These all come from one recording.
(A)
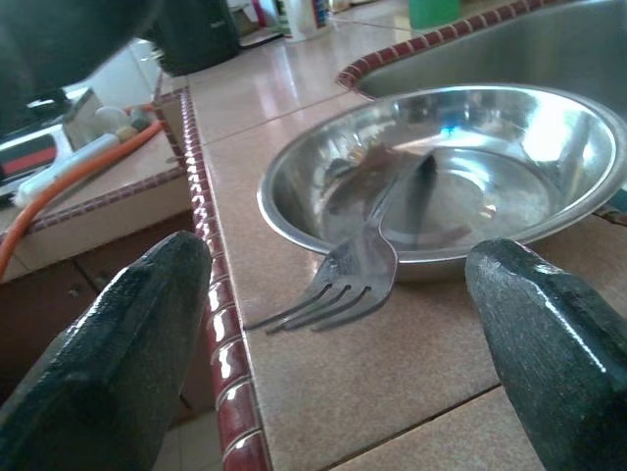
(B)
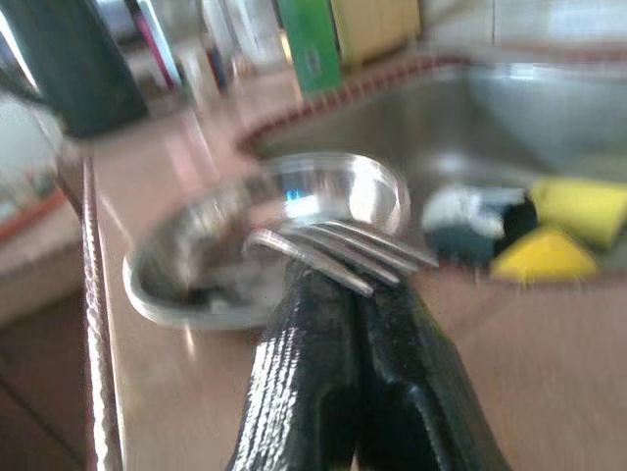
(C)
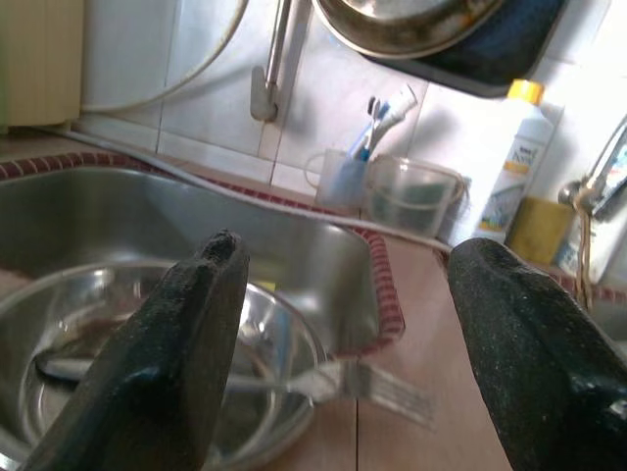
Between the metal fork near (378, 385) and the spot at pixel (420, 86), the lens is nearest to the metal fork near (378, 385).
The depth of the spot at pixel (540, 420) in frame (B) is 11.5 cm.
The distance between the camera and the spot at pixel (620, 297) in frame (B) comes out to 14.3 cm.
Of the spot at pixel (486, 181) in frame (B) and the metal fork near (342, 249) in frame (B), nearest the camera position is the metal fork near (342, 249) in frame (B).
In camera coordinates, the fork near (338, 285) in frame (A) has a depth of 16.2 cm.
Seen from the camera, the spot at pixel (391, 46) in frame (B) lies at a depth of 59.4 cm.
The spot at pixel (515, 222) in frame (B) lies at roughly 36.2 cm from the camera.
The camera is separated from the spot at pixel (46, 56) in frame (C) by 50.1 cm.
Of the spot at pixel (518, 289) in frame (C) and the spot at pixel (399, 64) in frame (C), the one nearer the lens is the spot at pixel (518, 289) in frame (C).
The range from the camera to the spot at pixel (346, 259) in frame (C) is 52.3 cm.
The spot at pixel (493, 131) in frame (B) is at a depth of 49.8 cm.
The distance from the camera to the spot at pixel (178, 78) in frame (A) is 66.9 cm.
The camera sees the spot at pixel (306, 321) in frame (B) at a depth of 6.5 cm.
